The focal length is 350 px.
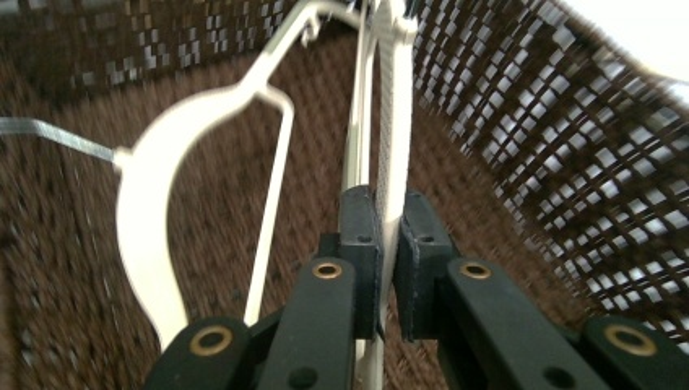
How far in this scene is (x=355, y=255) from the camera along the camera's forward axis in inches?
3.12

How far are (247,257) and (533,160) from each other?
7.14 inches

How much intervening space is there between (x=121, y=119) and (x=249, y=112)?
0.290ft

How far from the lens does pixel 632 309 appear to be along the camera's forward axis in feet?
0.617

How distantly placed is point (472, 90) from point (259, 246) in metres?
0.171

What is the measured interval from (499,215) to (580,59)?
109 millimetres

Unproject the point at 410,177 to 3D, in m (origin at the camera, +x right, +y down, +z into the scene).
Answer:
(0.046, -0.012, 0.247)

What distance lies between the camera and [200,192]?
229 mm

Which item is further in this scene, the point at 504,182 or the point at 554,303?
the point at 504,182

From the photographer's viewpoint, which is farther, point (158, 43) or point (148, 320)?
point (158, 43)

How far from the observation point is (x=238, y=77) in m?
0.277

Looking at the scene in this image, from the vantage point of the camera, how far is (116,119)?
0.808 feet

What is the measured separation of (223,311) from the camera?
19.7 centimetres

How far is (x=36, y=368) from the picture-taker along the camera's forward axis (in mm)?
130

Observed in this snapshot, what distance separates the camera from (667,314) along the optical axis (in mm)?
172

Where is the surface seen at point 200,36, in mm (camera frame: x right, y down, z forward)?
(-107, -118, 260)

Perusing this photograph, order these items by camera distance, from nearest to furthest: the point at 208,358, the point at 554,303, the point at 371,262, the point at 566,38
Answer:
the point at 208,358 → the point at 371,262 → the point at 566,38 → the point at 554,303

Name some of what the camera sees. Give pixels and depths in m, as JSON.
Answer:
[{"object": "basket", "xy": [519, 122], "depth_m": 0.209}]
